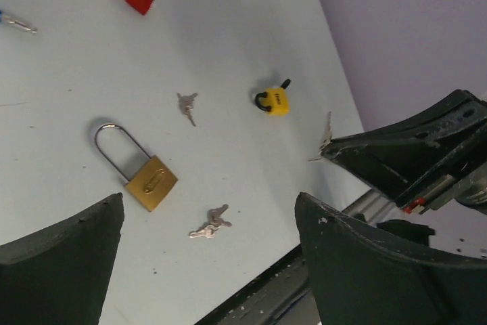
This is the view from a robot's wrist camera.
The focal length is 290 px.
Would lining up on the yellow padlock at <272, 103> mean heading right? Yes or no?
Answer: Yes.
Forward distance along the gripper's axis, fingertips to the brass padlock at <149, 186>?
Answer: 12 cm.
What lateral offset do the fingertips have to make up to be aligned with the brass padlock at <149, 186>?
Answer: 7 cm to the left.
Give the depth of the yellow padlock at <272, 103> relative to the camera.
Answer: 50 cm.
